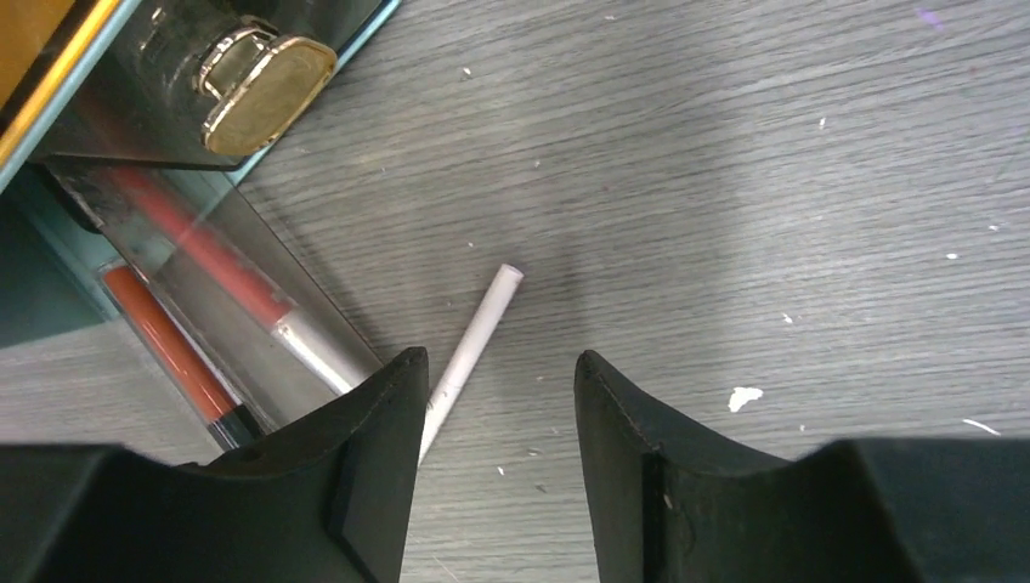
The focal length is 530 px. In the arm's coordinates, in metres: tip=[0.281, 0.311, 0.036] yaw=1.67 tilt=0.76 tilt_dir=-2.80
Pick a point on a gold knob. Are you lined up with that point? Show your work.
Gold knob: pixel (266, 72)
Going straight down, the gripper lands at: (515, 343)
Offset right in the image: about -0.048 m
Offset up in the image: about 0.074 m
Image right, in the arm's axes = (cos(yaw), sin(yaw)) = (cos(1.67), sin(1.67)) = (-0.099, 0.995)
Image up, in the arm's axes = (-sin(yaw), cos(yaw)) = (-0.995, -0.099)
Move = offset right * image right + offset up * image up = -0.048 * (-0.099, 0.995) + 0.074 * (-0.995, -0.099) = (-0.069, -0.055) m
Target = tip + move = (0.281, 0.311) + (-0.069, -0.055) = (0.212, 0.256) m
Distance to move = sqrt((-0.069)^2 + (-0.055)^2) = 0.088 m
Lined up (within 0.02 m)? 0.088 >= 0.02, so no
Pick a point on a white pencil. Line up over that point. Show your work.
White pencil: pixel (509, 276)
Going straight down, the gripper lands at: (515, 343)
Offset right in the image: about -0.001 m
Offset up in the image: about 0.022 m
Image right, in the arm's axes = (cos(yaw), sin(yaw)) = (cos(1.67), sin(1.67)) = (-0.099, 0.995)
Image up, in the arm's axes = (-sin(yaw), cos(yaw)) = (-0.995, -0.099)
Move = offset right * image right + offset up * image up = -0.001 * (-0.099, 0.995) + 0.022 * (-0.995, -0.099) = (-0.022, -0.003) m
Target = tip + move = (0.281, 0.311) + (-0.022, -0.003) = (0.259, 0.308) m
Distance to move = sqrt((-0.022)^2 + (-0.003)^2) = 0.022 m
Lined up before moving (within 0.02 m)? 0.022 >= 0.02, so no
